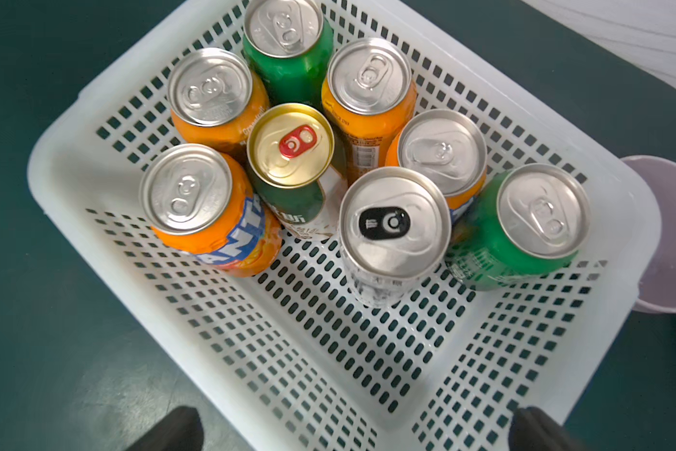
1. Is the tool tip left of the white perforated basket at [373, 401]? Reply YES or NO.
YES
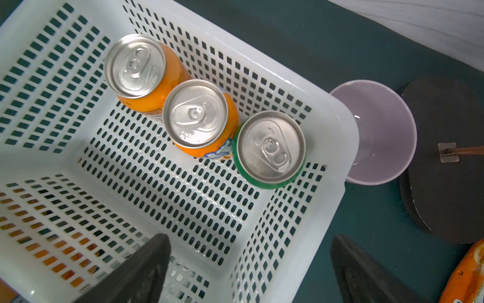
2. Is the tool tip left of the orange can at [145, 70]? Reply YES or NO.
NO
